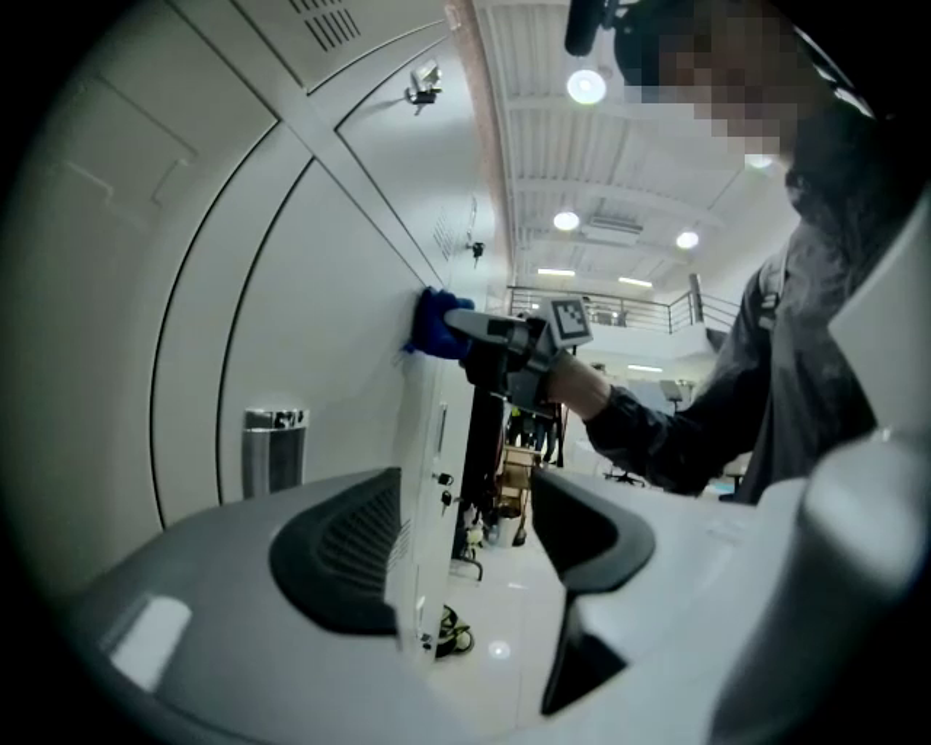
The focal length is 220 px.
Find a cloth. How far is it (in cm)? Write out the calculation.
Location: (435, 322)
Opposite edges: (435, 355), (450, 293)
Apparent size = √((450 − 435)² + (355 − 293)²) = 64 px
Actual size ≈ 7.6 cm
Distance = focal length × actual size / apparent size = 220 × 7.6 / 64 = 26.1 cm
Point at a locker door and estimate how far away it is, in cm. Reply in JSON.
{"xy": [319, 306], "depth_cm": 12.3}
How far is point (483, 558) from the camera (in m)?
1.269
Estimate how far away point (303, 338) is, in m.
0.115
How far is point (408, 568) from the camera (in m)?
0.274
